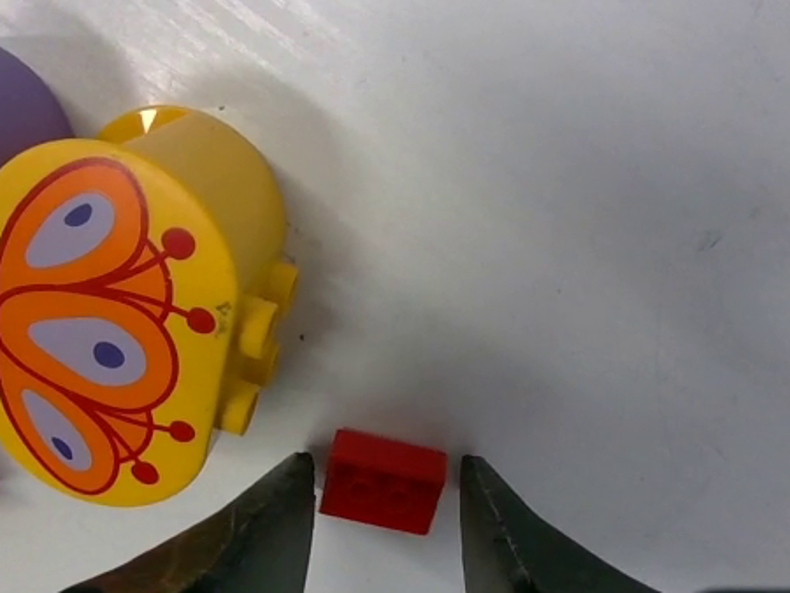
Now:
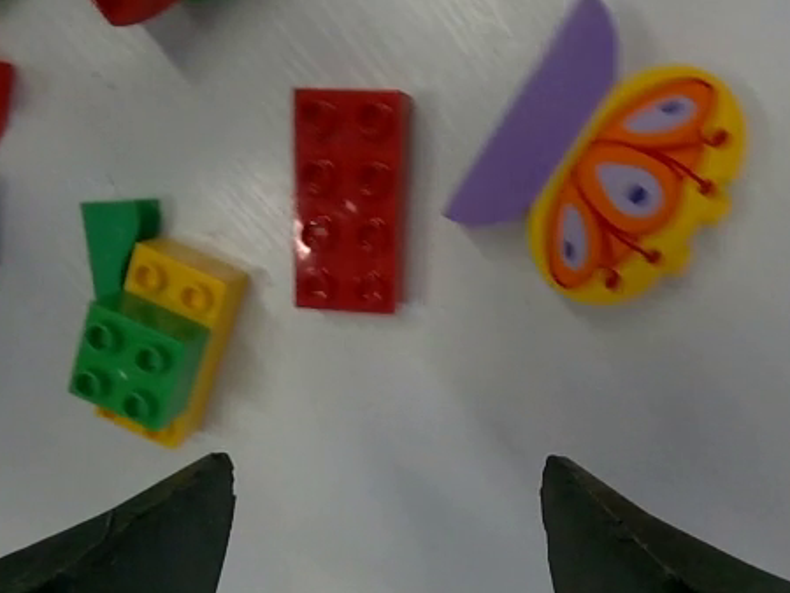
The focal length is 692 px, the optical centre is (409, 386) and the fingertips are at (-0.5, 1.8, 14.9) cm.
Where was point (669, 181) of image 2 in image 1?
[143, 327]
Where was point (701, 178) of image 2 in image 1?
[185, 309]
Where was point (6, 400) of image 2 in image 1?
out of view
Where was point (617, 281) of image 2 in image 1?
[156, 473]
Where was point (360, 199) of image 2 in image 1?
out of view
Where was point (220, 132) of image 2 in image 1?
out of view
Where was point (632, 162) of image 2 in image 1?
[75, 311]
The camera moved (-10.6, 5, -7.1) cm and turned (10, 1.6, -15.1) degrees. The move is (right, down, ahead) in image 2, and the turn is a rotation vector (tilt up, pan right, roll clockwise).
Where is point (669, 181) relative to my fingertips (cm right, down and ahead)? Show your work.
In image 1: (143, 327)
Lens distortion: small
Without the rotation = (143, 327) rotated by (-10, -1.6, 15.1) degrees = (132, 377)
Shift in x = 132 - 669 = -537 px
Pixels from centre = 132 - 409 = -277 px
Depth = (focal length · move right - pixels from centre · move ahead) / shift = (692 · (-10.6) - (-277) · (-7.1)) / (-537) = (-7335.2 - 1966.7) / (-537) = -9301.9 / (-537) = 17.3 cm
Right of the camera = (x - centre x) · depth / focal length = (669 - 409) · 17.3 / 692 = 6.5 cm
Down from the camera = (y - centre y) · depth / focal length = (181 - 386) · 17.3 / 692 = -5.1 cm
Offset = (right, down, depth) - fingertips = (6.5, -5.1, 17.3) - (-0.5, 1.8, 14.9) = (7.0, -6.9, 2.4) cm
If I closed now, would that point be between the fingertips? no
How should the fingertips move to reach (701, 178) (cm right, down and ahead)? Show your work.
In image 1: (185, 309)
Lens distortion: small
Without the rotation = (185, 309) rotated by (-10, -1.6, 15.1) degrees = (178, 370)
Shift in x = 178 - 701 = -523 px
Pixels from centre = 178 - 409 = -231 px
Depth = (focal length · move right - pixels from centre · move ahead) / shift = (692 · (-10.6) - (-231) · (-7.1)) / (-523) = (-7335.2 - 1640.1) / (-523) = -8975.3 / (-523) = 17.2 cm
Right of the camera = (x - centre x) · depth / focal length = (701 - 409) · 17.2 / 692 = 7.3 cm
Down from the camera = (y - centre y) · depth / focal length = (178 - 386) · 17.2 / 692 = -5.2 cm
Offset = (right, down, depth) - fingertips = (7.3, -5.2, 17.2) - (-0.5, 1.8, 14.9) = (7.8, -7.0, 2.3) cm
If I closed now, would that point be between the fingertips? no
